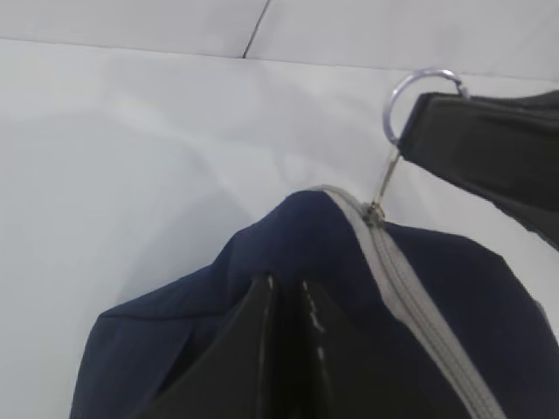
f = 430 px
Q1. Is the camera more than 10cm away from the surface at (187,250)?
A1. Yes.

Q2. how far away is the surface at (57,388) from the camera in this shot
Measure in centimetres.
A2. 26.7

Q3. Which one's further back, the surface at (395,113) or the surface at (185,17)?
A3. surface at (395,113)

